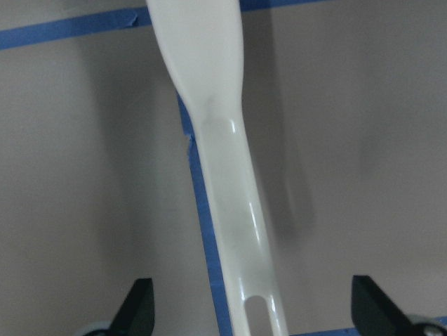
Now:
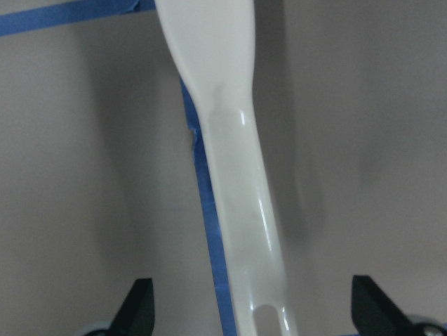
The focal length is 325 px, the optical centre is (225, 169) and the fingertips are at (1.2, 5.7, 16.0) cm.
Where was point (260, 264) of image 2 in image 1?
[250, 257]
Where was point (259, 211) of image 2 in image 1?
[249, 210]
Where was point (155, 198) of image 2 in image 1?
[153, 199]
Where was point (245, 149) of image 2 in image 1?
[235, 155]
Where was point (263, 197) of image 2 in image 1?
[252, 197]
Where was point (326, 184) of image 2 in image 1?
[316, 186]
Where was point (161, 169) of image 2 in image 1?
[159, 172]
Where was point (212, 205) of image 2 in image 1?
[206, 206]
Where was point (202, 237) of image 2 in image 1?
[198, 237]
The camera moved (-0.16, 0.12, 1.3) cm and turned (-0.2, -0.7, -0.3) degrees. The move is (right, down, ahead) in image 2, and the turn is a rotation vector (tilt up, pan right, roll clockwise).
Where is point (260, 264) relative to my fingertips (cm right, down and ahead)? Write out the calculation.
Match in image 1: (250, 257)
Lens distortion: small
With the camera's turn undone = (250, 257) rotated by (0.2, 0.7, 0.3) degrees = (254, 256)
Shift in y = 256 - 264 = -8 px, too small to triangulate
Depth ~ 16.0 cm
Right of the camera = (x - centre x) * depth / focal length = (260 - 225) * 16.0 / 325 = 1.7 cm
Down from the camera = (y - centre y) * depth / focal length = (264 - 169) * 16.0 / 325 = 4.7 cm
From the fingertips = (right, down, depth) - fingertips = (1.7, 4.7, 16.0) - (1.2, 5.7, 16.0) = (0.5, -1.0, 0.0) cm
Between the fingers? maybe
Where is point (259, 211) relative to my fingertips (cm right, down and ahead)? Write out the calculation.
Match in image 1: (249, 210)
Lens distortion: small
With the camera's turn undone = (249, 210) rotated by (0.2, 0.7, 0.3) degrees = (253, 209)
Shift in x = 253 - 259 = -6 px, too small to triangulate
Depth ~ 15.0 cm
Right of the camera = (x - centre x) * depth / focal length = (259 - 225) * 15.0 / 325 = 1.6 cm
Down from the camera = (y - centre y) * depth / focal length = (211 - 169) * 15.0 / 325 = 1.9 cm
From the fingertips = (right, down, depth) - fingertips = (1.6, 1.9, 15.0) - (1.2, 5.7, 16.0) = (0.4, -3.8, -1.0) cm
Between the fingers? no
